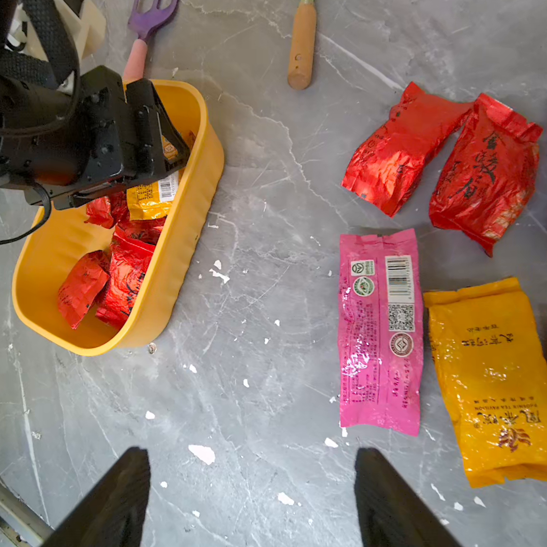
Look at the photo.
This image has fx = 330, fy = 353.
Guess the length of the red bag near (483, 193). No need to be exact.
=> 3in
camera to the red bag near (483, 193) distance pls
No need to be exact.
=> 9in
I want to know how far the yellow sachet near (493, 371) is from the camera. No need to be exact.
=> 8in
